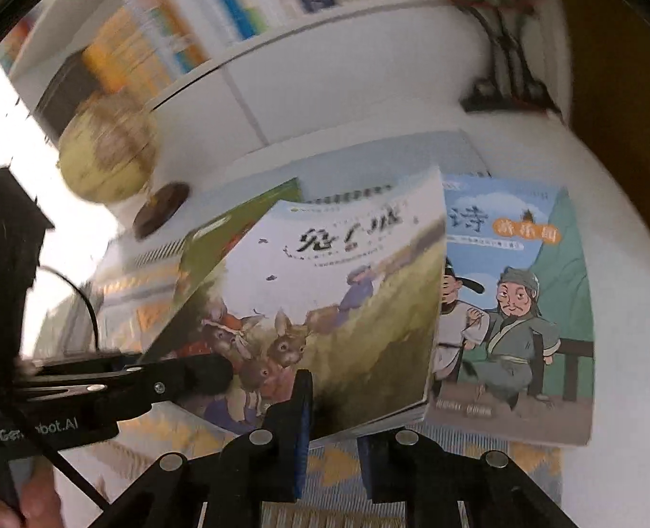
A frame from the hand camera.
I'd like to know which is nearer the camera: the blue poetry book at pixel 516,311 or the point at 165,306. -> the blue poetry book at pixel 516,311
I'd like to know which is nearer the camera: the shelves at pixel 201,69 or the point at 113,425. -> the point at 113,425
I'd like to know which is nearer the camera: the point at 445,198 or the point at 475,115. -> the point at 445,198
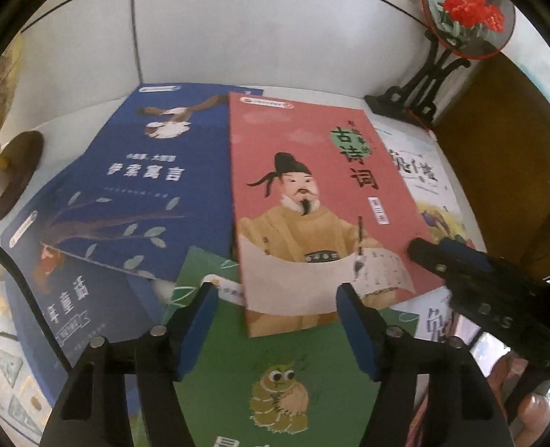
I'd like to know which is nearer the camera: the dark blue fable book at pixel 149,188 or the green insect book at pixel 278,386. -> the green insect book
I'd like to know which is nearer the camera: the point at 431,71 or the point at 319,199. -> the point at 319,199
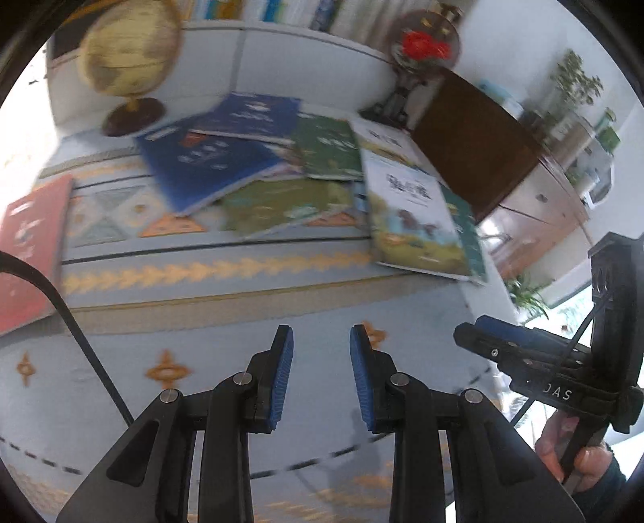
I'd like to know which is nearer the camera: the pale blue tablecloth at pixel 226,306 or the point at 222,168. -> the pale blue tablecloth at pixel 226,306
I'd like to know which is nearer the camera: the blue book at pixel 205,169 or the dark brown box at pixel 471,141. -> the blue book
